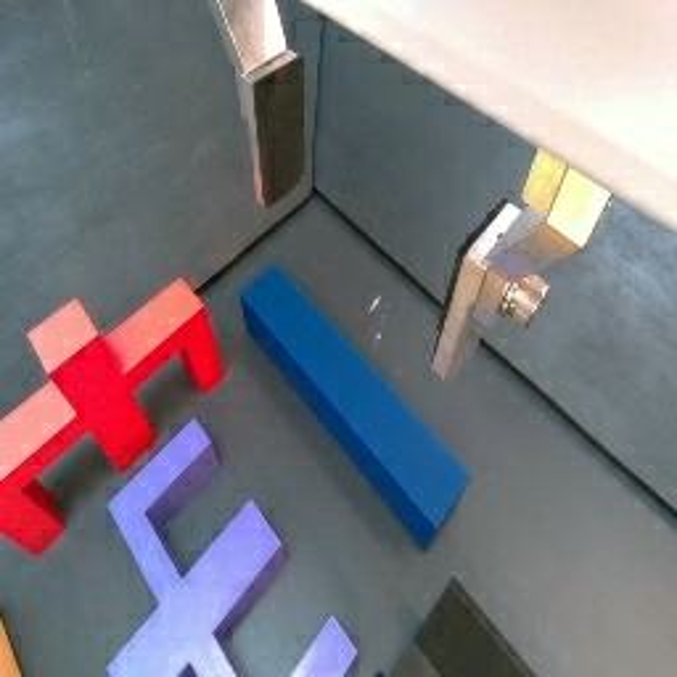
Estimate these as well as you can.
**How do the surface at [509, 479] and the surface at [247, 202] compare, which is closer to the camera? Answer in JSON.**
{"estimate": "surface at [509, 479]"}

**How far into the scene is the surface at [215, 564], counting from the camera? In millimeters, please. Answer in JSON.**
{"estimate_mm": 246}

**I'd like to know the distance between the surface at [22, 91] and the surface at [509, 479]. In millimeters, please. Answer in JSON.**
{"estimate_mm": 412}

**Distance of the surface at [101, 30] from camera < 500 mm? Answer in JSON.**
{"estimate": true}

